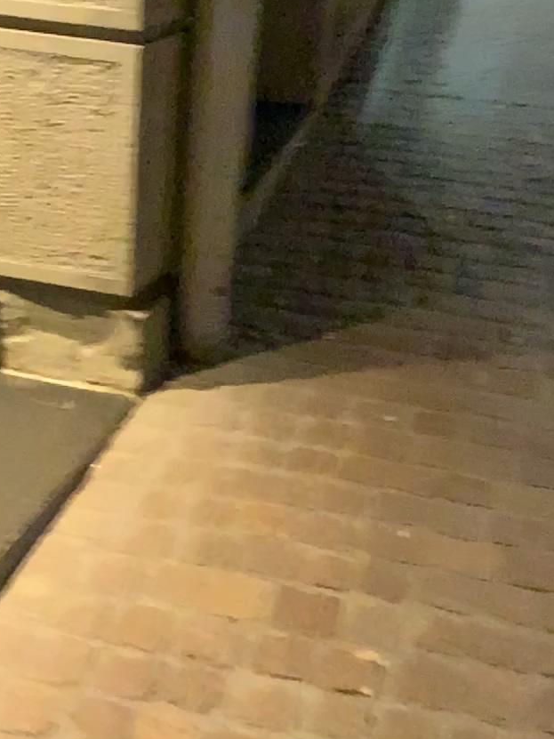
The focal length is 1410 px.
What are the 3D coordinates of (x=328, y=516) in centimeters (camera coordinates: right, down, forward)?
(9, 25, 237)

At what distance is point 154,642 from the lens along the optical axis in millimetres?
2033

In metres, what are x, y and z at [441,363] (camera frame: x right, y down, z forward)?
(0.33, -0.01, 2.90)

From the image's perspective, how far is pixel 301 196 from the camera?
3.70 m

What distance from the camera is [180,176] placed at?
2.76 meters

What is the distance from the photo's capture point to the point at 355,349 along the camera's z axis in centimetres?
293

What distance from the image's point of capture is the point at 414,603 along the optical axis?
2173mm

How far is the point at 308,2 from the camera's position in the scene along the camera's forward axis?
177 inches

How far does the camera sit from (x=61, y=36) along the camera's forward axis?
2.48 meters

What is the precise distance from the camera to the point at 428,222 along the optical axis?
3606mm

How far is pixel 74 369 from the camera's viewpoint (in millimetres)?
2676
